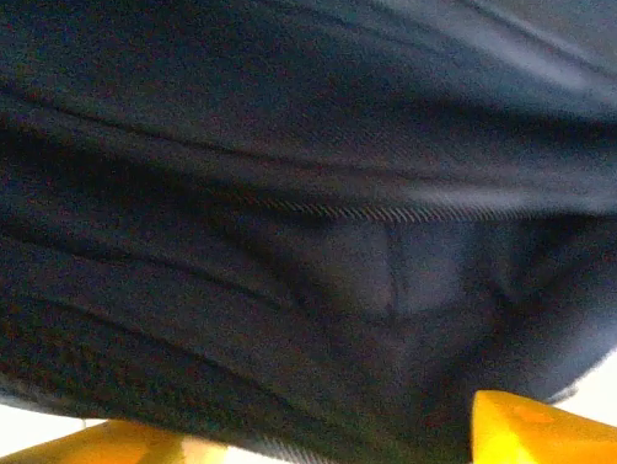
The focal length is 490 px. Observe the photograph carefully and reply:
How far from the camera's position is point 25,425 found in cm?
12.7

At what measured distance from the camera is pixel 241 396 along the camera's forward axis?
8.8cm

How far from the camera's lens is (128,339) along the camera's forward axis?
8.2 cm

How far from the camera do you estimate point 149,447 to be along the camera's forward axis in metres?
0.070

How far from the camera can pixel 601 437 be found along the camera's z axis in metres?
0.069

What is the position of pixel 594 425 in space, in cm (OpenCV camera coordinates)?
(4.5, 3.1, 7.3)

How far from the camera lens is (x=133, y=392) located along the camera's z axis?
0.078 metres

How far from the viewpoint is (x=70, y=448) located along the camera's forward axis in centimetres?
7.1

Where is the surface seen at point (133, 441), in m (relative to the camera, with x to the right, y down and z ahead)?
(-0.026, 0.031, 0.072)

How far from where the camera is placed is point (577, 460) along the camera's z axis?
0.067 metres

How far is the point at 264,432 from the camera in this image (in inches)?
3.44
